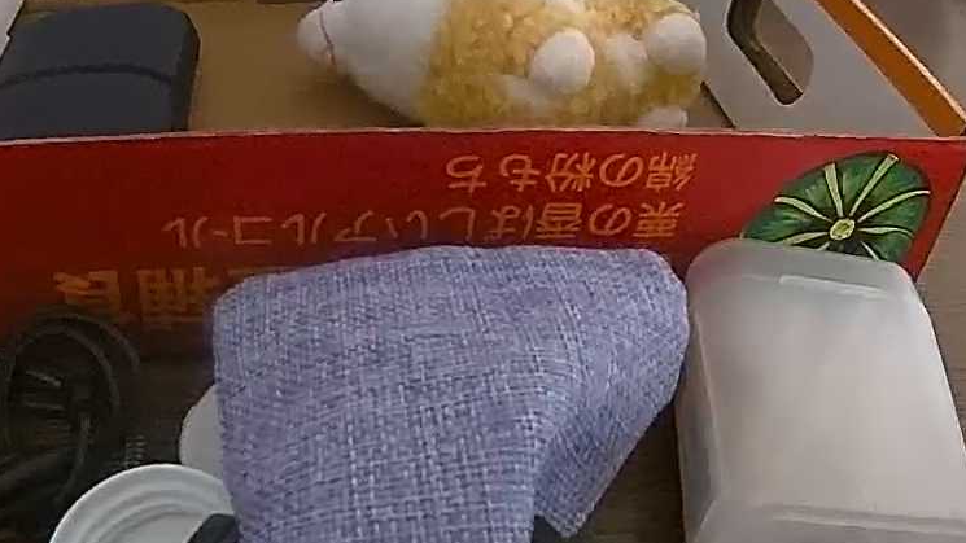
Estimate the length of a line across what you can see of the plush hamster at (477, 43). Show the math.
True span ≈ 13.4 cm
Endpoints: (318, 5), (698, 97)
Apparent span = √((698 − 318)² + (97 − 5)²) = 391 px
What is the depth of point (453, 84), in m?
0.286
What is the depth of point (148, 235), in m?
0.217
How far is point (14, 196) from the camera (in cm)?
20.6
